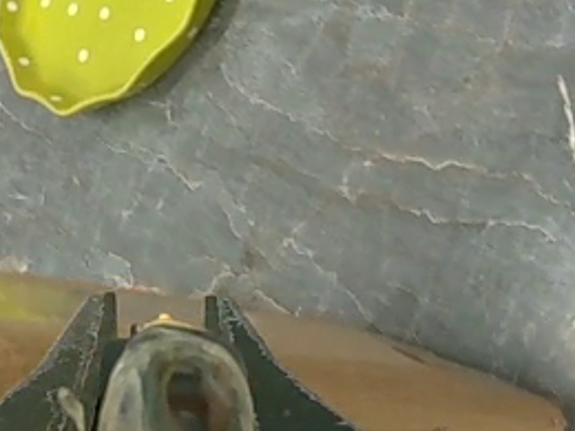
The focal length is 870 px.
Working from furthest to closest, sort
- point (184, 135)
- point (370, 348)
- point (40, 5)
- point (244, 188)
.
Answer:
point (40, 5), point (184, 135), point (244, 188), point (370, 348)

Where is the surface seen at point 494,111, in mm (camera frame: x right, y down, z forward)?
(82, -42, 359)

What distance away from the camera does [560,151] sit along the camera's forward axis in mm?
341

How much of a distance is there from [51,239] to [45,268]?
1.8cm

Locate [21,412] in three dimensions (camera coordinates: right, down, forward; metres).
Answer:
(-0.029, 0.021, 0.091)

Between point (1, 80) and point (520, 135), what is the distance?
1.190 feet

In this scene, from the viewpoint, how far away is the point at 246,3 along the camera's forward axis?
0.446 metres

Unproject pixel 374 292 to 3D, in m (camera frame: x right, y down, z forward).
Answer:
(0.036, 0.033, 0.378)

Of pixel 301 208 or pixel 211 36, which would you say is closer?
pixel 301 208

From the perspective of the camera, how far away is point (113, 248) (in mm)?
477

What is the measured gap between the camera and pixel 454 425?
0.275m

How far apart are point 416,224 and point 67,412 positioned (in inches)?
11.44

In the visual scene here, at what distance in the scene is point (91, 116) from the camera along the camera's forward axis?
50.6 centimetres

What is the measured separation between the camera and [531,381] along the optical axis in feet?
1.098

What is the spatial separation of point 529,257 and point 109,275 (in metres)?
0.234

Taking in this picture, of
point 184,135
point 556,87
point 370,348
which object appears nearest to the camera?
point 370,348

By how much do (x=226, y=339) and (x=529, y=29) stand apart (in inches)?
10.78

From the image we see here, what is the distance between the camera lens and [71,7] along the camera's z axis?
20.40 inches

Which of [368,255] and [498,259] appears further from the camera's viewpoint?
[368,255]

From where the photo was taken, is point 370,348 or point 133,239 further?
point 133,239

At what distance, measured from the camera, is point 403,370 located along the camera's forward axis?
0.944 ft

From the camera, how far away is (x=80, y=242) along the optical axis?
49.4cm

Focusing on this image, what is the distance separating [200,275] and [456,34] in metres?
0.169
